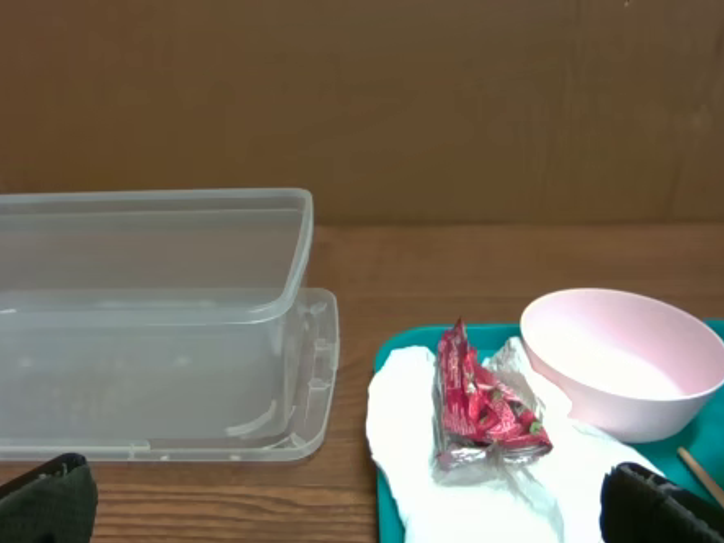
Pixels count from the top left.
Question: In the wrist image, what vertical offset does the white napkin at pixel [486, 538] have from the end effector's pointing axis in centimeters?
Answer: down 14.1

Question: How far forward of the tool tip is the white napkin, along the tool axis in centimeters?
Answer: 10.4

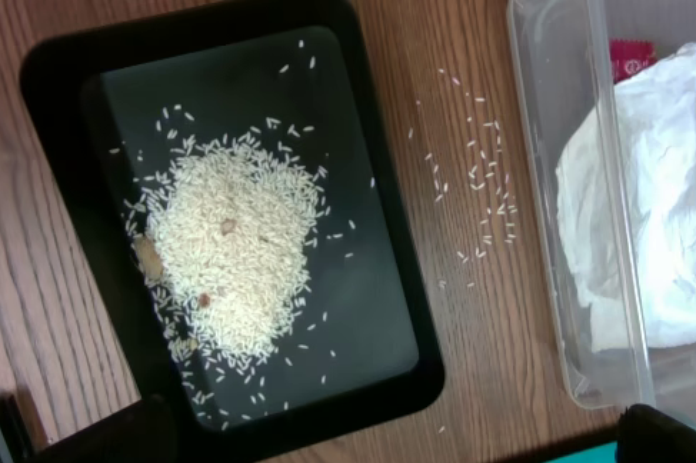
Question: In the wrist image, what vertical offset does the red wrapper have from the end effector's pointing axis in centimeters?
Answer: up 5.8

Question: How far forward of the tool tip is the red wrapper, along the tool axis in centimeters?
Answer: 24.8

